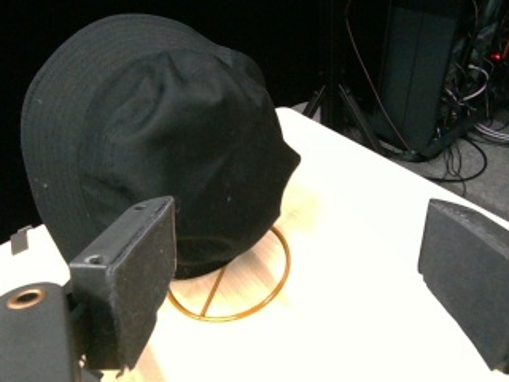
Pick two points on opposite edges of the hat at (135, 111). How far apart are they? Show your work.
Real size ≈ 28.4 cm
Edge pixels: (96, 23), (208, 271)
Size in the image = √((208 − 96)² + (271 − 23)²) = 272 px
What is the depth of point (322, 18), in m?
1.359
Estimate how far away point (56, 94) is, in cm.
29.8
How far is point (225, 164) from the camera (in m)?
0.248
